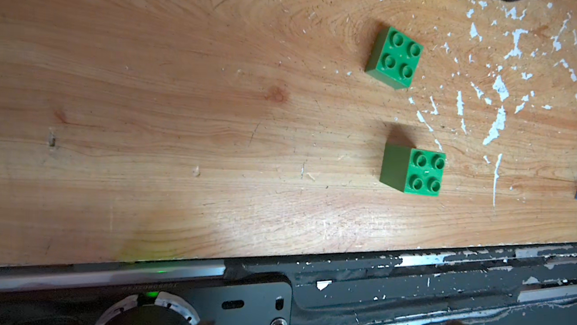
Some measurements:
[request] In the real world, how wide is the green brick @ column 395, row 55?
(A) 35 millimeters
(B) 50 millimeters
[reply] (A) 35 millimeters
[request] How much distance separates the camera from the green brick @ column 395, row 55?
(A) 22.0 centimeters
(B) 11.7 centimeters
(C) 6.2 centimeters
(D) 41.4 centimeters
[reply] (A) 22.0 centimeters
